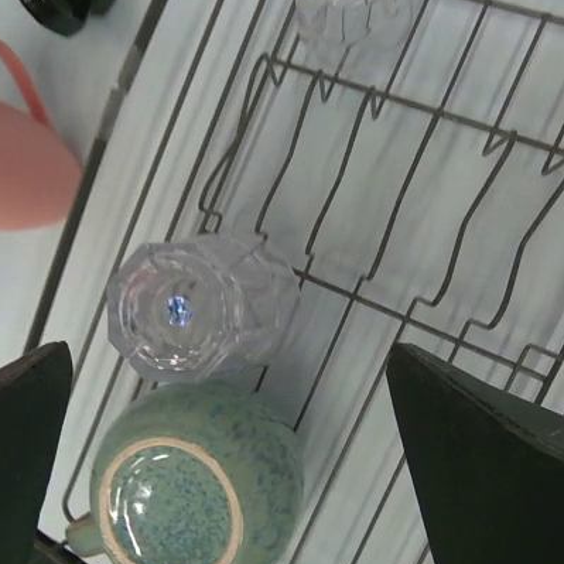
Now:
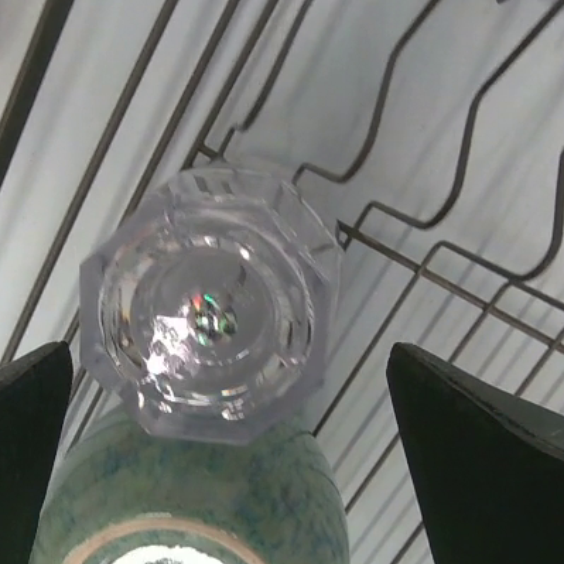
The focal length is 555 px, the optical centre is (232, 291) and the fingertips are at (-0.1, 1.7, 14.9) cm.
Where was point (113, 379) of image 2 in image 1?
[127, 348]
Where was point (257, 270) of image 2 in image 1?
[201, 281]
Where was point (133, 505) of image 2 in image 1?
[143, 431]
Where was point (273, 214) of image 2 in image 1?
[206, 250]
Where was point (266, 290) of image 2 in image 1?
[205, 292]
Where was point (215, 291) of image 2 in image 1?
[180, 295]
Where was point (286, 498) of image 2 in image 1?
[236, 429]
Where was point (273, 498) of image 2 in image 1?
[226, 428]
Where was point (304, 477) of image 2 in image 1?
[253, 420]
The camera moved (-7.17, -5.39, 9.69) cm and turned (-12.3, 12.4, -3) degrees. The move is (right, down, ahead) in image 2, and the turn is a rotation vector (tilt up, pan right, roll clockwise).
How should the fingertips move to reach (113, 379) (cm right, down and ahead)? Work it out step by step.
Match in image 1: (127, 348)
Lens distortion: small
With the camera's turn undone = (127, 348) rotated by (12.3, -12.4, 3) degrees = (-6, 218)
Disparity in y = 218 - 379 = -161 px
Pixels from centre = 218 - 291 = -73 px
Depth = (focal length * move down - pixels from centre * move ahead) / disparity = (555 * (-5.39) - (-73) * 9.69) / (-161) = (-2991.45 - (-707.37)) / (-161) = -2284.08 / (-161) = 14.2 cm
Right of the camera = (x - centre x) * depth / focal length = (113 - 232) * 14.2 / 555 = -3.0 cm
Down from the camera = (y - centre y) * depth / focal length = (379 - 291) * 14.2 / 555 = 2.3 cm
Offset = (right, down, depth) - fingertips = (-3.0, 2.3, 14.2) - (-0.1, 1.7, 14.9) = (-2.9, 0.6, -0.7) cm
Between the fingers? maybe
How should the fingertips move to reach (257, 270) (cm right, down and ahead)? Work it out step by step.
Match in image 1: (201, 281)
Lens distortion: small
With the camera's turn undone = (201, 281) rotated by (12.3, -12.4, 3) degrees = (78, 151)
Disparity in x = 78 - 257 = -179 px
Pixels from centre = 78 - 232 = -154 px
Depth = (focal length * move right - pixels from centre * move ahead) / disparity = (555 * (-7.17) - (-154) * 9.69) / (-179) = (-3979.35 - (-1492.26)) / (-179) = -2487.09 / (-179) = 13.9 cm
Right of the camera = (x - centre x) * depth / focal length = (257 - 232) * 13.9 / 555 = 0.6 cm
Down from the camera = (y - centre y) * depth / focal length = (270 - 291) * 13.9 / 555 = -0.5 cm
Offset = (right, down, depth) - fingertips = (0.6, -0.5, 13.9) - (-0.1, 1.7, 14.9) = (0.7, -2.2, -1.0) cm
Between the fingers? no
